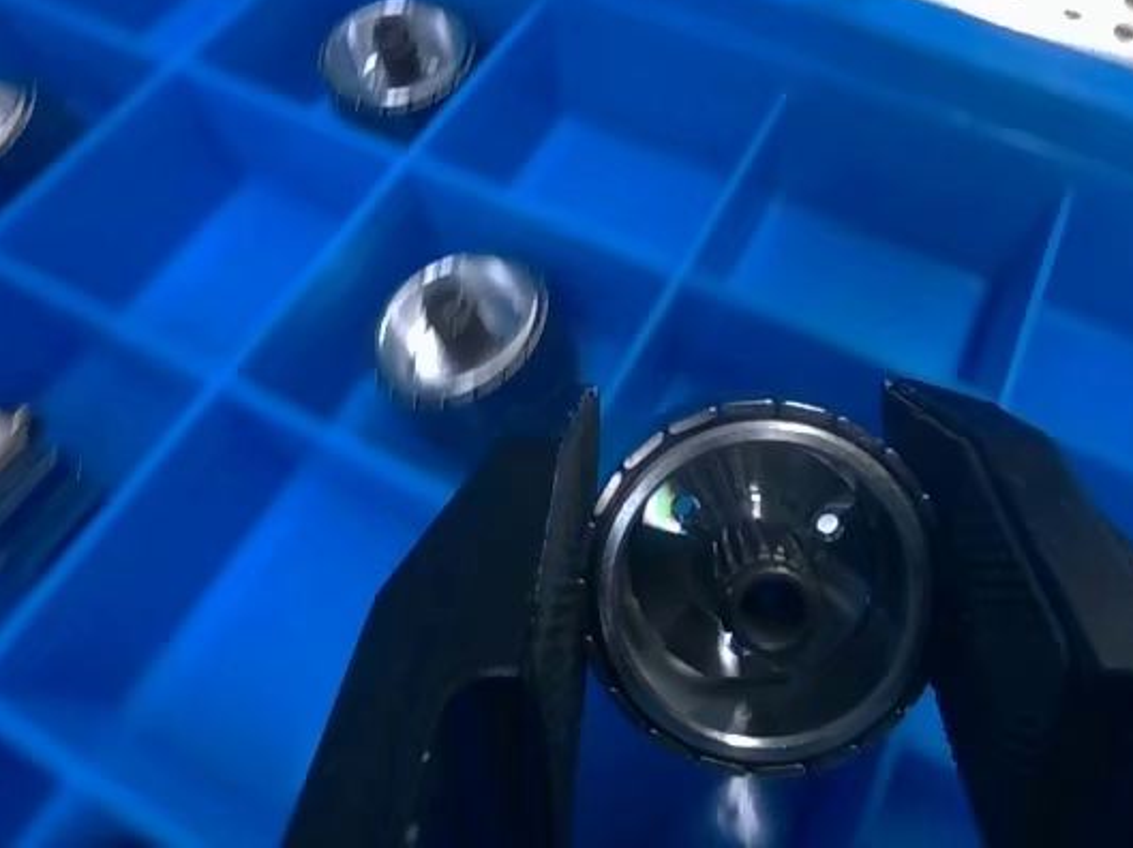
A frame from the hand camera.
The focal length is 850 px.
> Width of the shiny ribbed metal roller at x=761, y=557 please. [centimeters] Spell it out.
three centimetres
